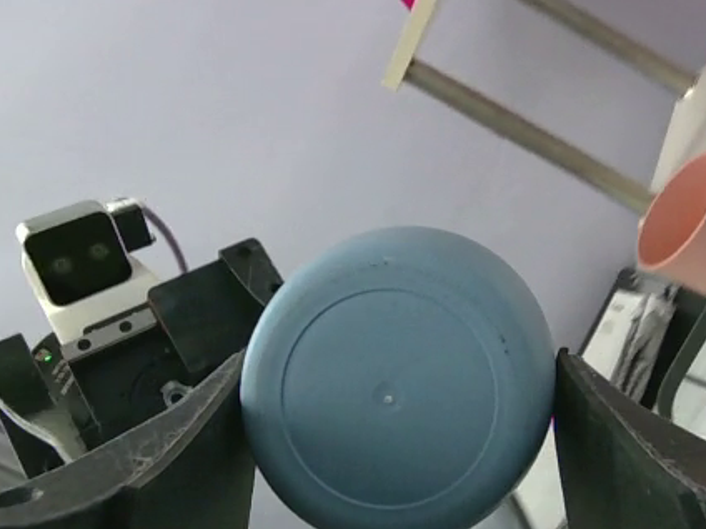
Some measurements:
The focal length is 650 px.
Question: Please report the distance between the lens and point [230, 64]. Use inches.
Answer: Roughly 29.4 inches.

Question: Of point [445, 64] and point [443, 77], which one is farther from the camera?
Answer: Point [445, 64] is more distant.

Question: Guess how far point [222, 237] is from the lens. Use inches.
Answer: 30.7 inches or so.

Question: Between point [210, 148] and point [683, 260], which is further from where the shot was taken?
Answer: Looks like point [210, 148].

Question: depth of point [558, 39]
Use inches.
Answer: 28.4 inches, roughly.

